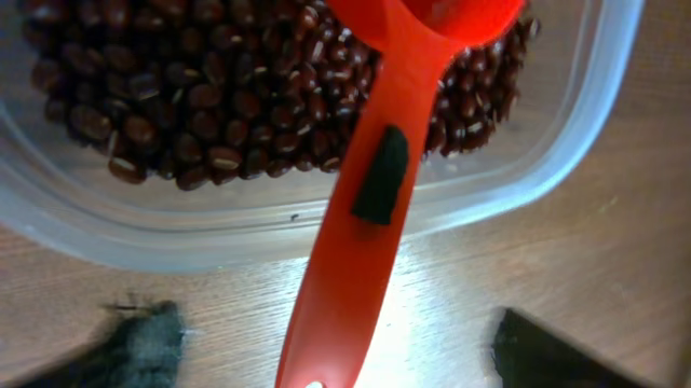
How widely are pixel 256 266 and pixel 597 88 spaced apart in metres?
0.14

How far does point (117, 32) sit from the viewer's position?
2.82 inches

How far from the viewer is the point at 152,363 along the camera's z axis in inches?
2.96

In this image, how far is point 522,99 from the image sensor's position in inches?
7.52

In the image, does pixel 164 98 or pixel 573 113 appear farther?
pixel 573 113

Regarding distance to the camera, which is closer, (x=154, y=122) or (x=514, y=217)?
(x=154, y=122)

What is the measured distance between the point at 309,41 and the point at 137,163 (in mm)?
52

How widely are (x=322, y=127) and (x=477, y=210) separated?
49mm

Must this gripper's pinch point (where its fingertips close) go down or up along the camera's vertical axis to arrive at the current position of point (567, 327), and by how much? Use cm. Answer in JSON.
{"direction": "down", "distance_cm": 7.5}

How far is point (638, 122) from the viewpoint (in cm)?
24.0

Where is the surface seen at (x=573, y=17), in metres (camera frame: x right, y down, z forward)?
(0.126, -0.096, 0.189)

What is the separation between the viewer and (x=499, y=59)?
11.6 cm

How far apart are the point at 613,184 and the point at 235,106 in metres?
0.28

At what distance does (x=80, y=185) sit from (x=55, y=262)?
88 millimetres

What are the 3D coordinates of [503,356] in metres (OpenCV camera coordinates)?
(0.039, 0.040, 0.084)

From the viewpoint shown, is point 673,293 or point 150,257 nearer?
point 150,257

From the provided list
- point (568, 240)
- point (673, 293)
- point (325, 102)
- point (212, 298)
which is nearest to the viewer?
point (325, 102)

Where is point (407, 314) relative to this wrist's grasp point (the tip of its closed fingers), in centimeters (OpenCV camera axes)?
(3.8, 3.6, 11.1)

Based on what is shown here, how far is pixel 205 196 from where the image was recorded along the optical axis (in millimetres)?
128

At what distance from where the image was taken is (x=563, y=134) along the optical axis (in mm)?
108

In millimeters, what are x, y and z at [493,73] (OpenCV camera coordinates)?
(51, -40, 118)

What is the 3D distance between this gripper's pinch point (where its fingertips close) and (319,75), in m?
0.07

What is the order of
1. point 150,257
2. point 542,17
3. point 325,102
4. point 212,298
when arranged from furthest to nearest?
point 542,17 > point 212,298 > point 325,102 > point 150,257

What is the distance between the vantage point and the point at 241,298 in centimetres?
15.9

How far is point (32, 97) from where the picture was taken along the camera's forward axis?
6.8 cm

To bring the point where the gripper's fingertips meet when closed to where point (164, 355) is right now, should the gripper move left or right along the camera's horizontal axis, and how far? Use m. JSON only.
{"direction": "left", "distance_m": 0.040}

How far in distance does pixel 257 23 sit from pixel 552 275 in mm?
264
